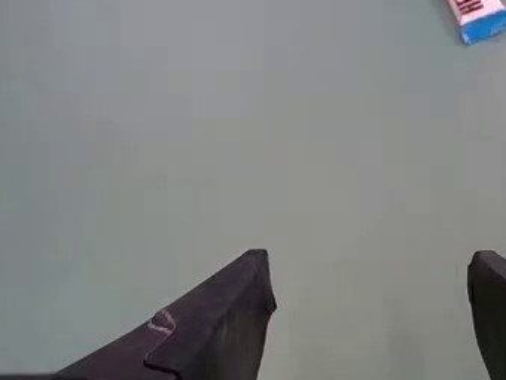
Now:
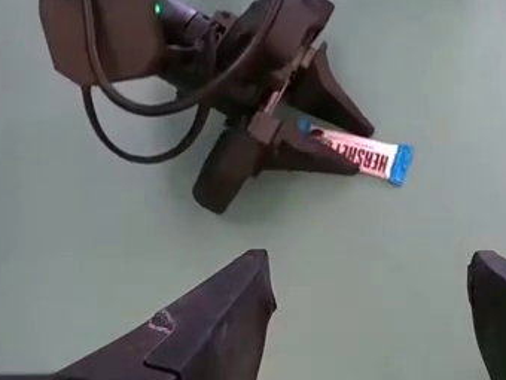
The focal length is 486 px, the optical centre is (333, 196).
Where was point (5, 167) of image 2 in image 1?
[0, 83]
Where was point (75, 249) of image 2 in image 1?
[83, 173]
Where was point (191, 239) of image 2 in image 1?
[217, 155]
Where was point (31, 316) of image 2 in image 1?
[39, 252]
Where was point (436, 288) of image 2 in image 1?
out of view
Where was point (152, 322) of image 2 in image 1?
on the gripper
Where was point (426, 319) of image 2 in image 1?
out of view
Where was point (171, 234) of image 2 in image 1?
[193, 151]
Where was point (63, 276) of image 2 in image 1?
[71, 205]
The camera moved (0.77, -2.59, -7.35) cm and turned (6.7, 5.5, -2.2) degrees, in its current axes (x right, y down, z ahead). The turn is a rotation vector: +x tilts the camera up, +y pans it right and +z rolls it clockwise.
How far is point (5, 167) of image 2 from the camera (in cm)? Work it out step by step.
In image 1: (0, 83)
Lens distortion: small
Corrected for the turn = (0, 83) rotated by (-6.7, -5.5, 2.2) degrees = (-61, 121)
Parallax in x = -61 - 5 = -66 px
Pixels from centre = -61 - 333 = -394 px
Depth = (focal length * move right - pixels from centre * move ahead) / parallax = (486 * 0.77 - (-394) * (-7.35)) / (-66) = (374.22 - 2895.9) / (-66) = -2521.68 / (-66) = 38.2 cm
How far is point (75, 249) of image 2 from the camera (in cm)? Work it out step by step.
In image 1: (83, 173)
Lens distortion: small
Corrected for the turn = (83, 173) rotated by (-6.7, -5.5, 2.2) degrees = (21, 219)
Parallax in x = 21 - 75 = -54 px
Pixels from centre = 21 - 333 = -312 px
Depth = (focal length * move right - pixels from centre * move ahead) / parallax = (486 * 0.77 - (-312) * (-7.35)) / (-54) = (374.22 - 2293.2) / (-54) = -1918.98 / (-54) = 35.5 cm
